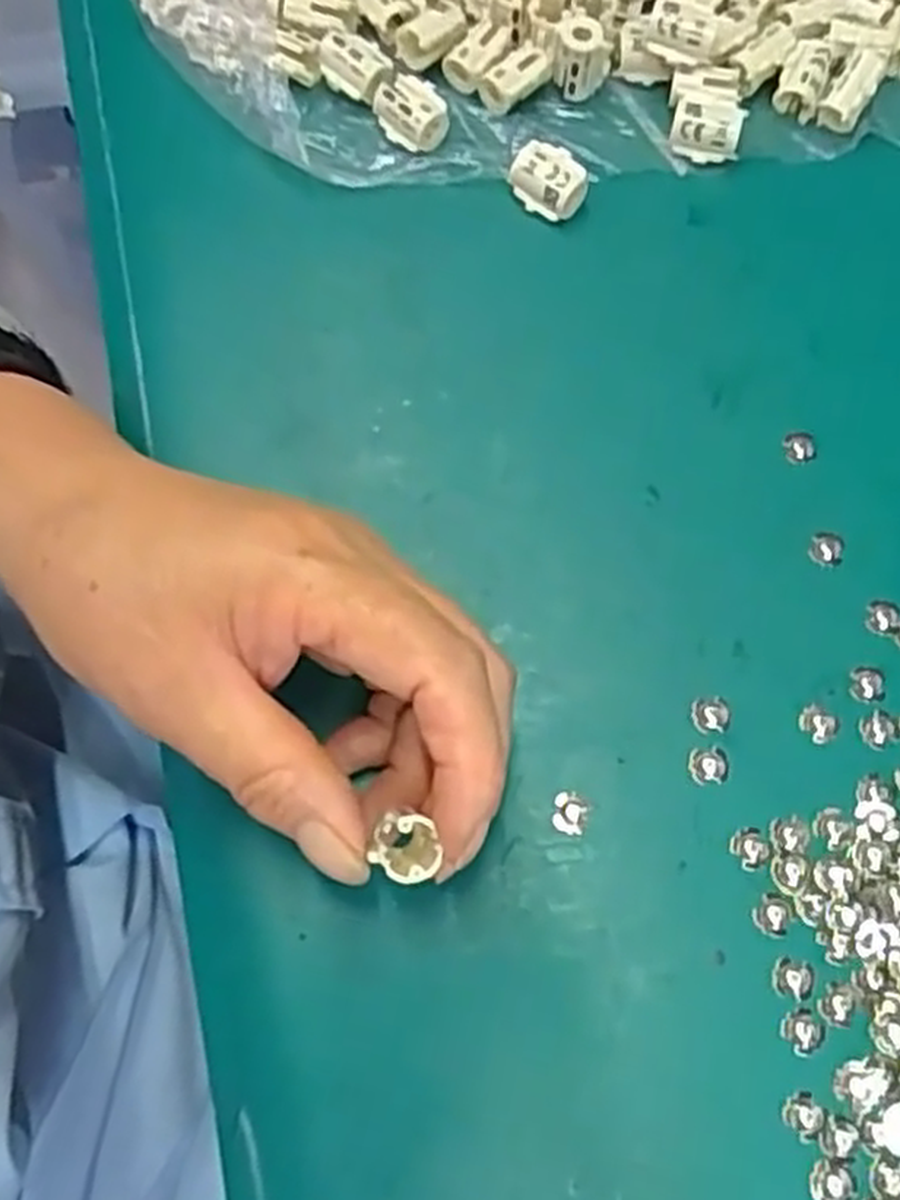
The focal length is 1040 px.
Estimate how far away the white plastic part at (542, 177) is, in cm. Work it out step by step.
Edges: (511, 162), (585, 199)
Real size ≈ 2.6 cm
Size in pixels = √((585 − 511)² + (199 − 162)²) = 83 px
Depth = focal length × real size ÷ size in pixels = 1040 × 2.6 ÷ 83 = 32.6 cm
